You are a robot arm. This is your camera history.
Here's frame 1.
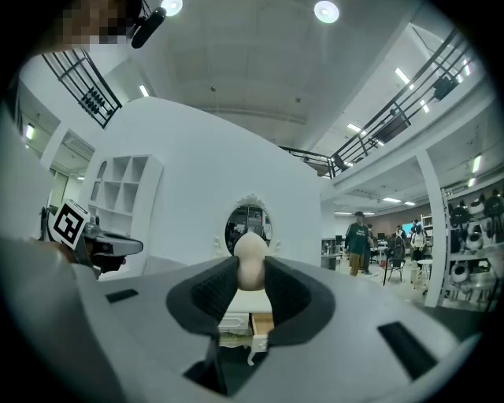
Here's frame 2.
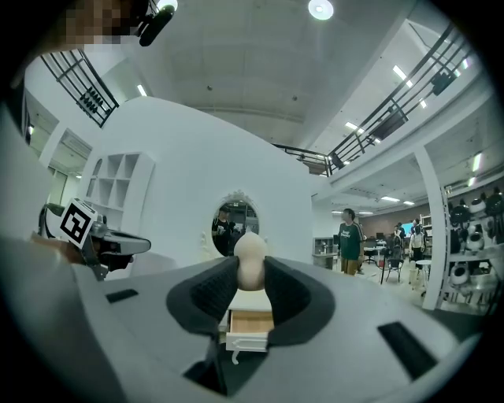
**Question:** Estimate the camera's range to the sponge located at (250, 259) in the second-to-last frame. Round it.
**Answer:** I'd say 0.1 metres.

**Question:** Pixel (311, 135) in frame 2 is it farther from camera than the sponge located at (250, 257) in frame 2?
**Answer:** yes

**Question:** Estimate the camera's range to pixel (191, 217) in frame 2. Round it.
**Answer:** 1.1 metres from the camera.

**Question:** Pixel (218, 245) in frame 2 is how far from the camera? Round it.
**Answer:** Estimated at 1.1 metres.

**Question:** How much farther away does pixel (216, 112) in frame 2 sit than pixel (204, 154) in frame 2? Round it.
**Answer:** Depth difference is 2.9 metres.

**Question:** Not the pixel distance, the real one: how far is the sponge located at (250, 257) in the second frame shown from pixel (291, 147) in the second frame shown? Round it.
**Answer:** Estimated: 4.2 metres.

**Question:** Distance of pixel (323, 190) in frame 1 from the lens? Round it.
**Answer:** I'd say 3.3 metres.

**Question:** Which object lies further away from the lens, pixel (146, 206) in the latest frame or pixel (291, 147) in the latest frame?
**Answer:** Pixel (291, 147) in the latest frame is further.

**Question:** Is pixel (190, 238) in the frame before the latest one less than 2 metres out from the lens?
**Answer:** yes

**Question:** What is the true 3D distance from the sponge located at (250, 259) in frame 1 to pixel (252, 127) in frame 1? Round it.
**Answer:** Just about 5.8 metres.

